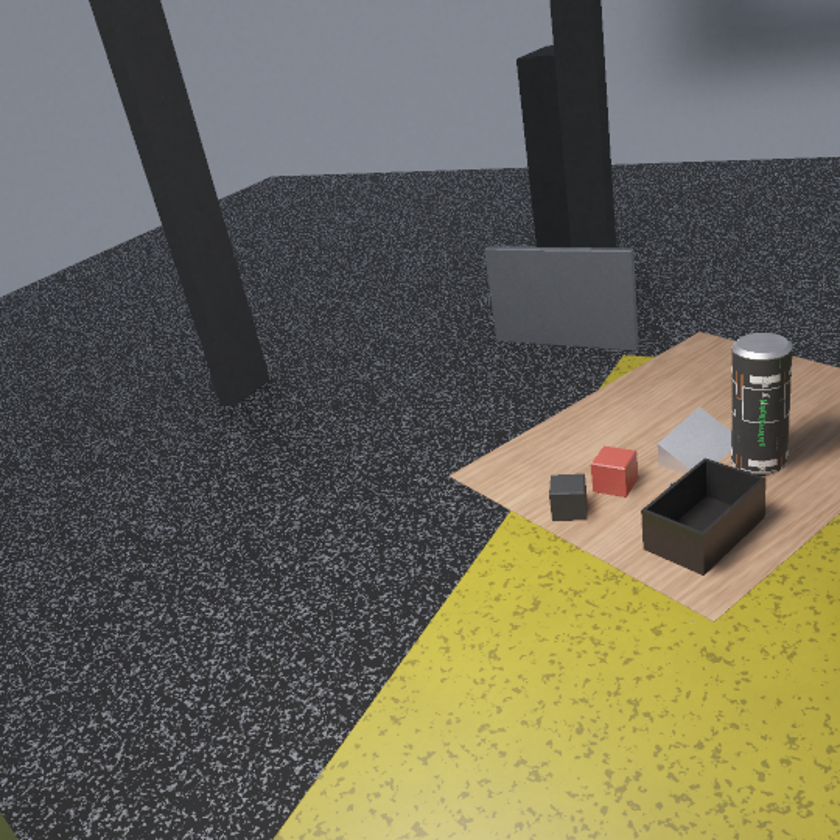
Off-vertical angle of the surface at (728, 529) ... 0 degrees
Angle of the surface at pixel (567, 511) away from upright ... 0 degrees
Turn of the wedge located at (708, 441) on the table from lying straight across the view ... 45 degrees
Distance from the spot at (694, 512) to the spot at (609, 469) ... 9.0cm
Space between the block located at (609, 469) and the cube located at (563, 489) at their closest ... 1.5cm
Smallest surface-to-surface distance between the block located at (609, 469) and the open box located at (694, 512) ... 5.9cm
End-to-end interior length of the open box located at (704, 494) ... 9.5cm
